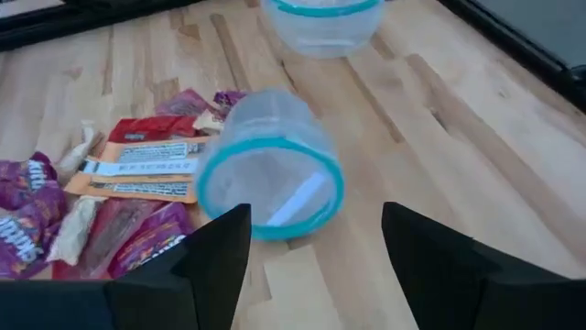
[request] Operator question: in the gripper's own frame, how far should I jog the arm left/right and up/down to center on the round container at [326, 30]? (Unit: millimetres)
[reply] 34 millimetres to the right and 83 millimetres up.
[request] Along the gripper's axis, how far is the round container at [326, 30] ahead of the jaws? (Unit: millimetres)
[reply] 293 millimetres.
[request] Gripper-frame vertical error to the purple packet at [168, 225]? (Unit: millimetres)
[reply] 89 millimetres down.
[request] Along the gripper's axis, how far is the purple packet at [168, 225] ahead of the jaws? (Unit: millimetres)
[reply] 136 millimetres.
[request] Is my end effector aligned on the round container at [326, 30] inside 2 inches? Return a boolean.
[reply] False
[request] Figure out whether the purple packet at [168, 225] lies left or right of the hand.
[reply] Left.
